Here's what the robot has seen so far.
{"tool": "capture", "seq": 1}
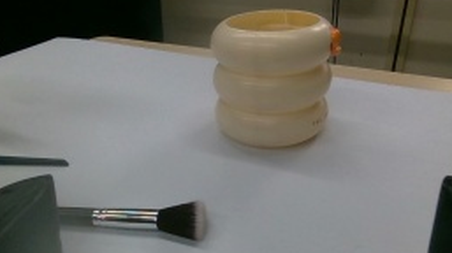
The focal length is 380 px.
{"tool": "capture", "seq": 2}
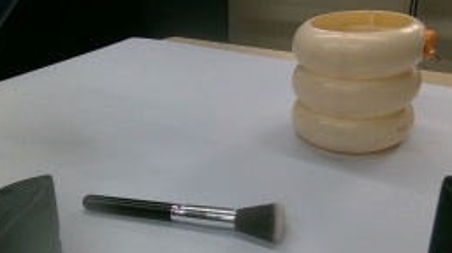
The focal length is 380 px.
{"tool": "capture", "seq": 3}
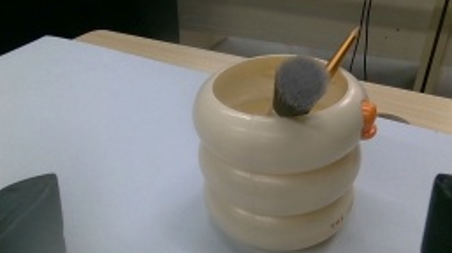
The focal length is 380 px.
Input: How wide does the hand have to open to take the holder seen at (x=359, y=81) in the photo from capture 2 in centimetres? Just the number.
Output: 9.8
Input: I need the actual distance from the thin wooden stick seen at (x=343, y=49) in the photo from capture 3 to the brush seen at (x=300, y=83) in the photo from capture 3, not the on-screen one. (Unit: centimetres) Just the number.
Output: 7.4
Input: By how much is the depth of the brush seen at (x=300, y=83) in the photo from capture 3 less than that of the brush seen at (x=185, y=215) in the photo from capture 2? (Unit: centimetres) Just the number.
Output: 8.8
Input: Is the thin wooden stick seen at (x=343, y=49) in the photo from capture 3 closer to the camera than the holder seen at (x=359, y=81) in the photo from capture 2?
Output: Yes.
